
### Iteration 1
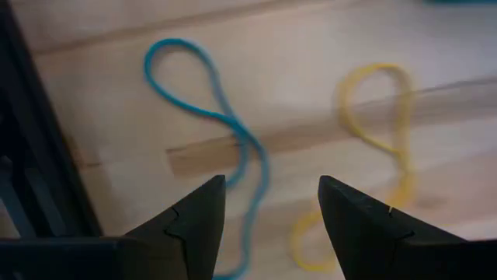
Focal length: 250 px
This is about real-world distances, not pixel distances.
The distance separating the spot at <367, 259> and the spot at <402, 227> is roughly 1.5 centimetres.
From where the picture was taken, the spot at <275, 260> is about 19.9 centimetres away.
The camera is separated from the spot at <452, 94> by 19.4 centimetres.

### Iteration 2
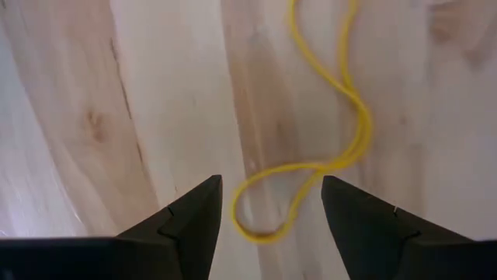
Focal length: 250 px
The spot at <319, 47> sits 12.2 centimetres from the camera.
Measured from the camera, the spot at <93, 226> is 13.1 centimetres away.

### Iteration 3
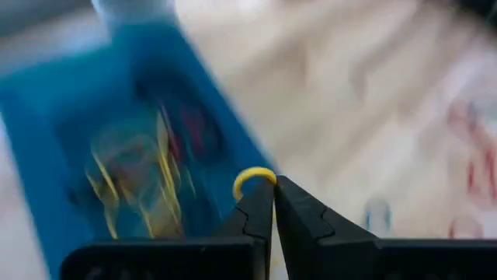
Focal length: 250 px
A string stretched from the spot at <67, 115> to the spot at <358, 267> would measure 34.2 centimetres.
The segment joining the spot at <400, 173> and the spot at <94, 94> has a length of 39.0 centimetres.
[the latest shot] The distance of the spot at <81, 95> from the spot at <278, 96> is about 24.3 centimetres.

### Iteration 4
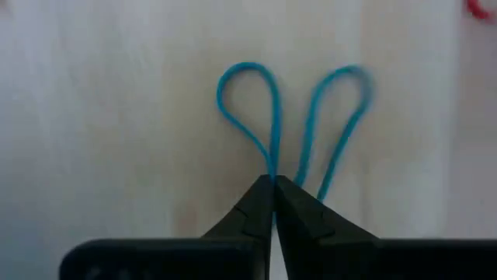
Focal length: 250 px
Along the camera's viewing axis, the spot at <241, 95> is 10.9 centimetres out.
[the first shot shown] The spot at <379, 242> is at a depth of 6.5 centimetres.
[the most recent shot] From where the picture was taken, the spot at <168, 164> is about 10.9 centimetres away.
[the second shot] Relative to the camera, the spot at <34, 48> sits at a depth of 11.2 centimetres.
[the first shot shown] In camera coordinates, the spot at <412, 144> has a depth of 19.7 centimetres.
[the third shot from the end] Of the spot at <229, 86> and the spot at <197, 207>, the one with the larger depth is the spot at <229, 86>.
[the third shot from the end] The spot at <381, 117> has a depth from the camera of 13.3 centimetres.
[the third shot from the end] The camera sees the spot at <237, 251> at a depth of 14.2 centimetres.
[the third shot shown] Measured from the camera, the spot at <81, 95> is 30.0 centimetres away.
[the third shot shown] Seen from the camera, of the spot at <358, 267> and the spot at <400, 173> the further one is the spot at <400, 173>.
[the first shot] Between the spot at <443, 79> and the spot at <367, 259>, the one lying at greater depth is the spot at <443, 79>.
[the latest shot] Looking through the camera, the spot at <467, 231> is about 14.0 centimetres away.
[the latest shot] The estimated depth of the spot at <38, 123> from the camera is 9.8 centimetres.
